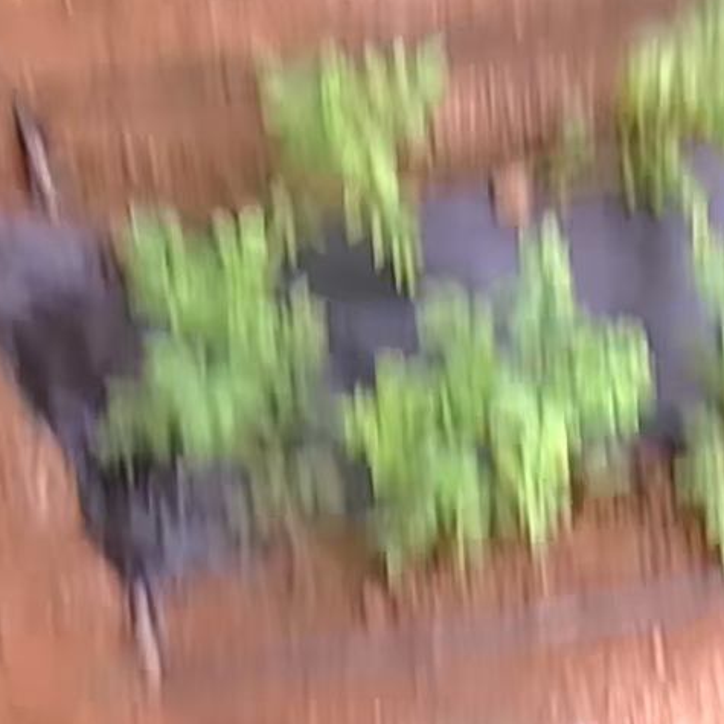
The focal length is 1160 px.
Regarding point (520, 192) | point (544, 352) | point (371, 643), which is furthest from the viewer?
point (520, 192)

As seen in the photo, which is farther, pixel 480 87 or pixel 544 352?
pixel 480 87

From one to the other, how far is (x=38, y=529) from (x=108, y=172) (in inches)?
18.31

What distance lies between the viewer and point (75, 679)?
3.963 ft

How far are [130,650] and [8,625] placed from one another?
0.134 m

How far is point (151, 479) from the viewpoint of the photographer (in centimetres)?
130.4

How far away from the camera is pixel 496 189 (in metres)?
1.458

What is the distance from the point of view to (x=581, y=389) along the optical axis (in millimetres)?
1186

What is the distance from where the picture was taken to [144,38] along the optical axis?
1.508 metres

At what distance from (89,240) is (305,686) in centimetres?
60.6

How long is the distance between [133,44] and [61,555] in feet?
2.185

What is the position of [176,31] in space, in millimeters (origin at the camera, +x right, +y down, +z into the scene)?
(-239, -423, 1513)

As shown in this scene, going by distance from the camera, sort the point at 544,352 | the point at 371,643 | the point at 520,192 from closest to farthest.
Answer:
the point at 544,352, the point at 371,643, the point at 520,192

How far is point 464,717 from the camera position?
122.5 centimetres

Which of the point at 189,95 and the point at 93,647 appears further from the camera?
the point at 189,95

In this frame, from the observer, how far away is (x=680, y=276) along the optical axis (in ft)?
4.719

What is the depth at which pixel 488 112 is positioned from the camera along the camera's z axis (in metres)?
1.483

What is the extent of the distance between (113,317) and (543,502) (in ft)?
1.864

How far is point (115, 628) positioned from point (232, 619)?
12.8cm

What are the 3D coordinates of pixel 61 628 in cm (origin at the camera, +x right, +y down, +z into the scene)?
(-32.4, 28.8, 122.6)

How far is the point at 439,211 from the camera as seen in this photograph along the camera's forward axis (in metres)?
1.502

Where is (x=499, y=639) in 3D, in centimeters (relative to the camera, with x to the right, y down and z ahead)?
(15.0, 30.5, 125.3)

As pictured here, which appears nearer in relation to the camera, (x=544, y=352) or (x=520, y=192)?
(x=544, y=352)
